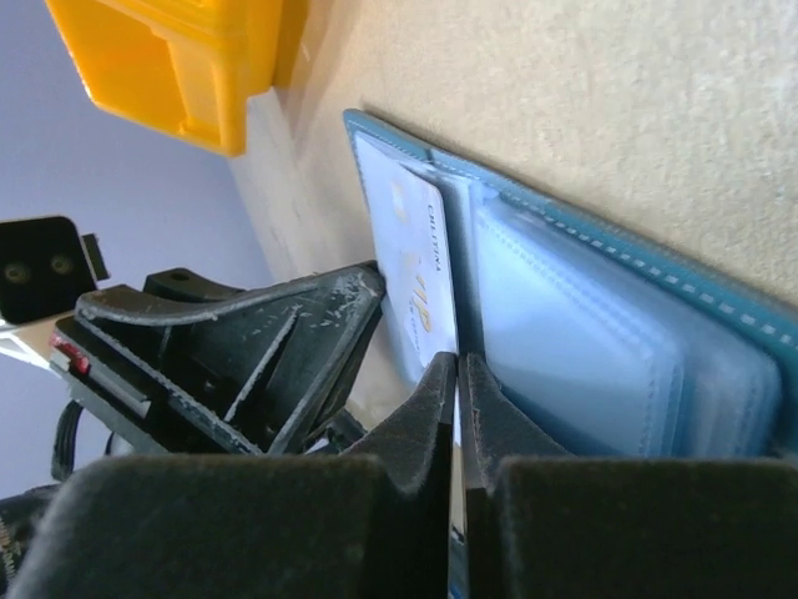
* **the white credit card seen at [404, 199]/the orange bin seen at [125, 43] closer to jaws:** The white credit card.
